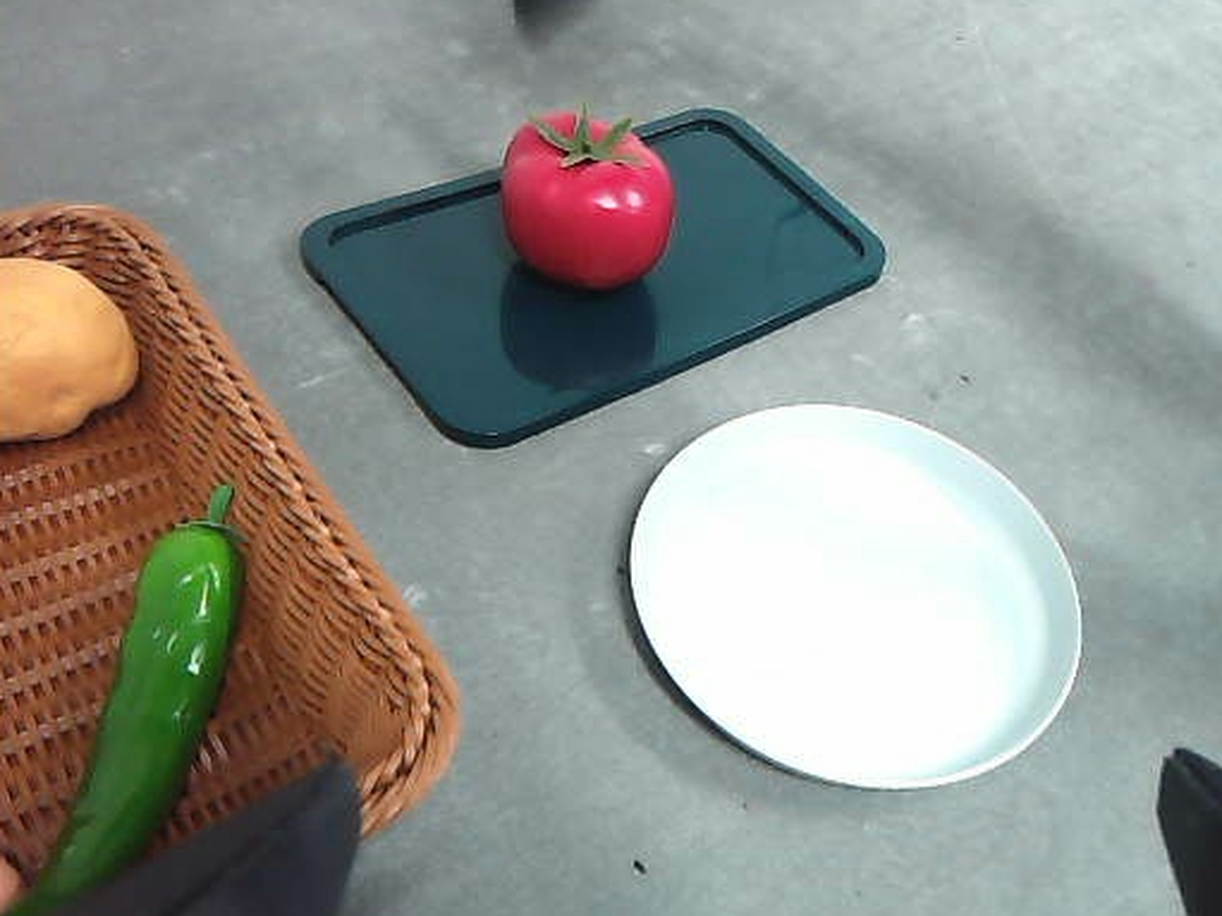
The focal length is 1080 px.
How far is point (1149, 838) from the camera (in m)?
0.413
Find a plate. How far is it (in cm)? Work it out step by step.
Position in the image: (857, 594)
Opposite edges: (632, 524), (1075, 671)
Span in pixels = sqrt((1075 - 632)^2 + (671 - 524)^2) = 467 px
Physical span ≈ 18.8 cm
Depth = focal length * physical span / span in pixels = 1080 * 18.8 / 467 = 43.5 cm
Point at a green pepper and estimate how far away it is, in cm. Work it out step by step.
Position in the image: (147, 689)
Opposite edges: (103, 710), (197, 751)
Span in pixels = sqrt((197 - 103)^2 + (751 - 710)^2) = 103 px
Physical span ≈ 3.0 cm
Depth = focal length * physical span / span in pixels = 1080 * 3.0 / 103 = 31.5 cm
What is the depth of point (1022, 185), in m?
0.679
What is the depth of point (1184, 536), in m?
0.515
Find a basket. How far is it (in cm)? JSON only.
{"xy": [316, 623], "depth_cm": 36.0}
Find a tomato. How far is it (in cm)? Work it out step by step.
Position in the image: (591, 197)
Opposite edges: (501, 182), (672, 218)
Span in pixels = sqrt((672 - 501)^2 + (218 - 182)^2) = 175 px
Physical span ≈ 8.0 cm
Depth = focal length * physical span / span in pixels = 1080 * 8.0 / 175 = 49.4 cm
